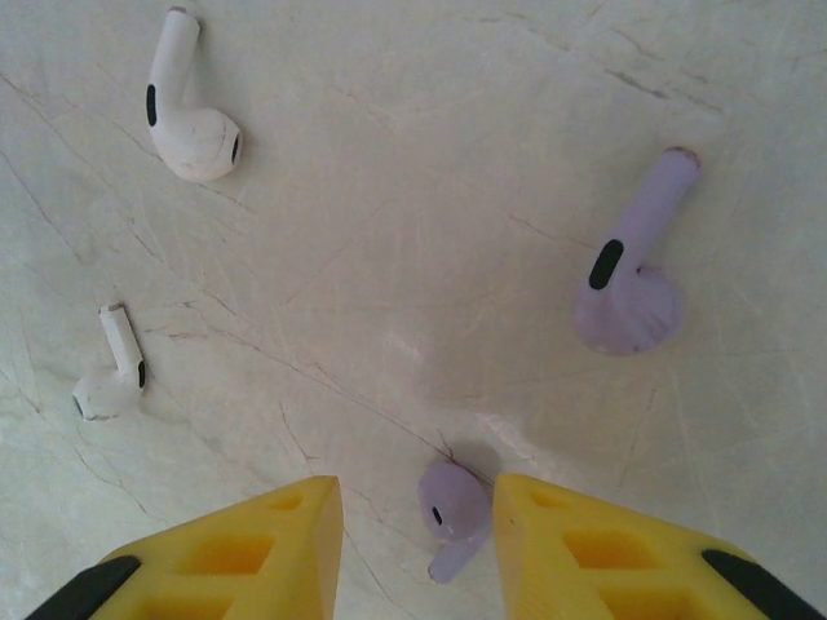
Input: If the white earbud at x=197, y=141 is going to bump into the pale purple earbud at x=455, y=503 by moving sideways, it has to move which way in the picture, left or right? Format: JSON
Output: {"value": "right"}
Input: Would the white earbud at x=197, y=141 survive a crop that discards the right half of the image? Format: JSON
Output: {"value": "yes"}
